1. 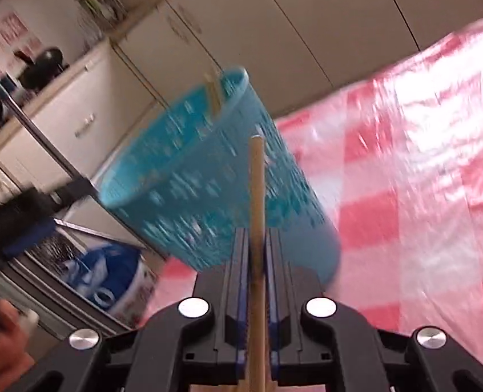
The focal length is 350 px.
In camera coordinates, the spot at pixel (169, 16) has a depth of 125 centimeters.
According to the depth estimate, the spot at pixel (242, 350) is 8 centimeters from the camera.
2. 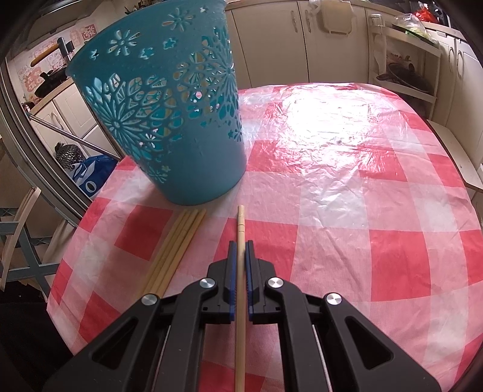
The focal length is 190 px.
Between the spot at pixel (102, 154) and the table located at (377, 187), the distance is 86 centimeters.
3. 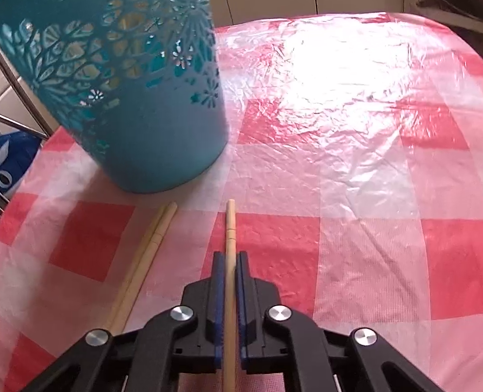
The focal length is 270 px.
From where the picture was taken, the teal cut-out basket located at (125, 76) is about 10 centimeters away.
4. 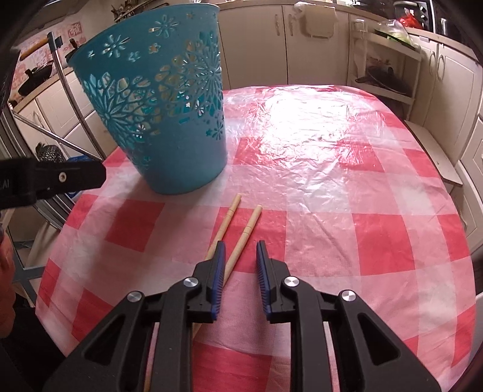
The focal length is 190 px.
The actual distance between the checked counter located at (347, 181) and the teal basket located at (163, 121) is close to 16 centimeters.
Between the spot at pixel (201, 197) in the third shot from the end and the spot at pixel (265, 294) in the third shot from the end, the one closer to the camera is the spot at pixel (265, 294) in the third shot from the end.
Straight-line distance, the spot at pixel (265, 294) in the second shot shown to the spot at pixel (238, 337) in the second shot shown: 4 centimeters.
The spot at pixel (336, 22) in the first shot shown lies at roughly 108 centimeters from the camera.
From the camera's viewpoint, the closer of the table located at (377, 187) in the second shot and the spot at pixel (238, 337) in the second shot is the spot at pixel (238, 337) in the second shot.
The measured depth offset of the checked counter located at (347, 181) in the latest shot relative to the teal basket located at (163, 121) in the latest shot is 5 centimeters.
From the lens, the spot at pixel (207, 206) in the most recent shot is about 16 centimeters away.
